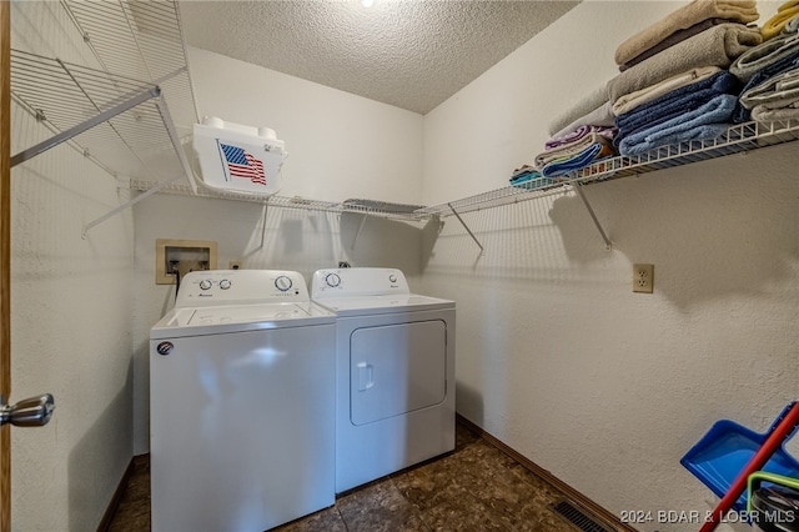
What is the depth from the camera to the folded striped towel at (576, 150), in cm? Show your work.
Edge pixels: (535, 159), (607, 137)
Real size across the line of sight ≈ 30.9 cm
Size in the image = √((607 - 535)² + (159 - 137)²) = 75 px
Focal length ≈ 310 px
Distance = focal length · real size / size in the image = 310 · 30.9 / 75 = 127.7 cm
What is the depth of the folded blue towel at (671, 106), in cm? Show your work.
Edge pixels: (616, 125), (738, 80)
Real size across the line of sight ≈ 39.0 cm
Size in the image = √((738 - 616)² + (125 - 80)²) = 130 px
Distance = focal length · real size / size in the image = 310 · 39.0 / 130 = 93.0 cm
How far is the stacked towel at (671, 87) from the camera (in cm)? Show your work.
Edge pixels: (611, 111), (717, 66)
Real size across the line of sight ≈ 35.5 cm
Size in the image = √((717 - 611)² + (111 - 66)²) = 115 px
Distance = focal length · real size / size in the image = 310 · 35.5 / 115 = 95.7 cm
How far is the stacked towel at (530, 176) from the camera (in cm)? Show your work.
Edge pixels: (510, 176), (551, 183)
Real size across the line of sight ≈ 19.6 cm
Size in the image = √((551 - 510)² + (183 - 176)²) = 42 px
Distance = focal length · real size / size in the image = 310 · 19.6 / 42 = 144.7 cm
